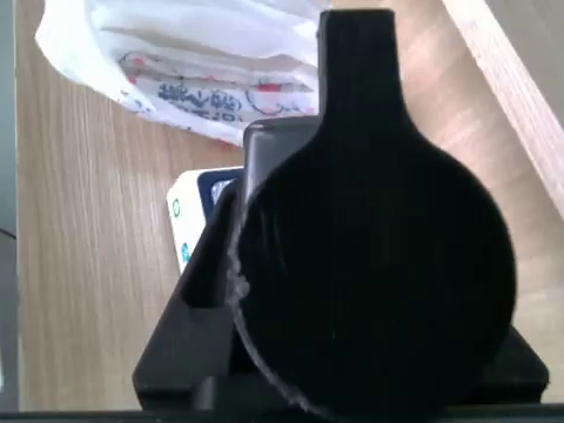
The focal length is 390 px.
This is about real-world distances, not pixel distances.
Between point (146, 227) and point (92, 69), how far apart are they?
163mm

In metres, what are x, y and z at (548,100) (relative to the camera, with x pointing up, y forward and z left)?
(0.059, 0.205, -0.142)

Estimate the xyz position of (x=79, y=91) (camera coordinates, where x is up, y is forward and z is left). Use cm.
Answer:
(12.4, 39.0, 20.9)

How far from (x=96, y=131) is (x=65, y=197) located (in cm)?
8.1

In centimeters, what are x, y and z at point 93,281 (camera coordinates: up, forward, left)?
(-6.1, 33.1, 16.3)

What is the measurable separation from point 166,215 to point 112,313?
0.11 m

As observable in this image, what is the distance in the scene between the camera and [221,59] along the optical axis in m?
0.51

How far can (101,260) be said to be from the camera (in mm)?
340

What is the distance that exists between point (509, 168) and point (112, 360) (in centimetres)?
34.2

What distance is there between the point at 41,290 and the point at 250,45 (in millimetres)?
379

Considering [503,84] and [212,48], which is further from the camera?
[212,48]

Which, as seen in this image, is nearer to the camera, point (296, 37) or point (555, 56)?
point (555, 56)

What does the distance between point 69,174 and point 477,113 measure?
0.36 m

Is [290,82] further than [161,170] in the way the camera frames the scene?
Yes

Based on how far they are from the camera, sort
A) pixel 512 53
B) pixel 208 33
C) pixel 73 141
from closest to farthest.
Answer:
pixel 512 53 → pixel 73 141 → pixel 208 33

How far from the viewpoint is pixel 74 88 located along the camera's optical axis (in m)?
0.39

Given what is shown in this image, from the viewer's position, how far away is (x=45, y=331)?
0.979 feet

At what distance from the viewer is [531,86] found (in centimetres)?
21.0

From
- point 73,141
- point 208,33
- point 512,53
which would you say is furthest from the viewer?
point 208,33

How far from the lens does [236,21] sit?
0.47 m

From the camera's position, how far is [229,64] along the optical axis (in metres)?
0.52

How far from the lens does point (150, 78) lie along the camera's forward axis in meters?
0.45

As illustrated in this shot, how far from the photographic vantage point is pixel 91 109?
39.0cm
